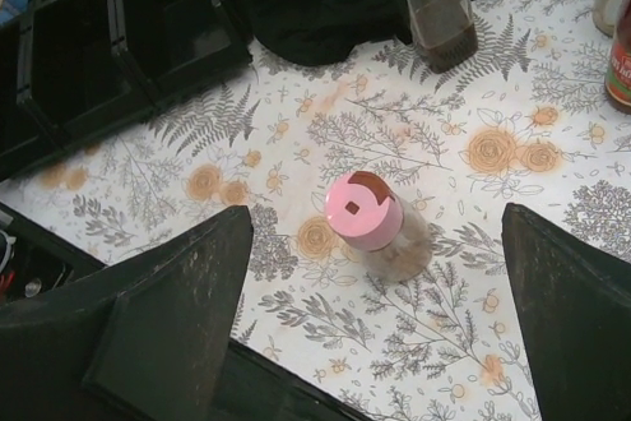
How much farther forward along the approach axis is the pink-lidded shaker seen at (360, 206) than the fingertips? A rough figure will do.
4 in.

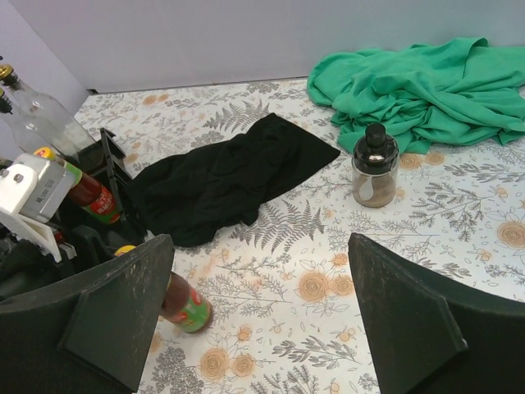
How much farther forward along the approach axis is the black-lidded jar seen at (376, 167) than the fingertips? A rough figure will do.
9 in.

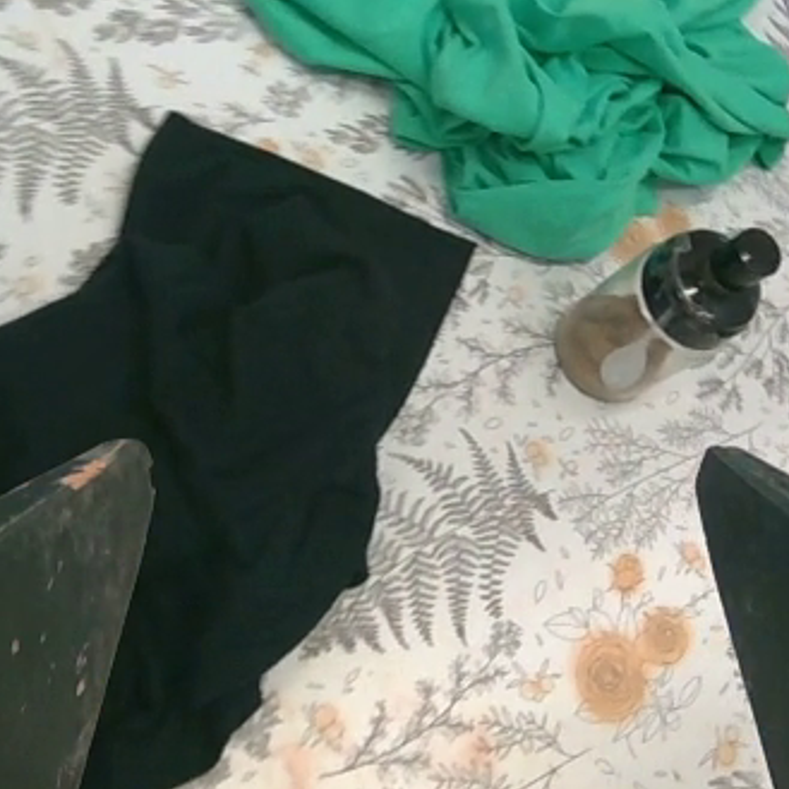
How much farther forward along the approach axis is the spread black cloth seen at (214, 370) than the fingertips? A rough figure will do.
7 in.

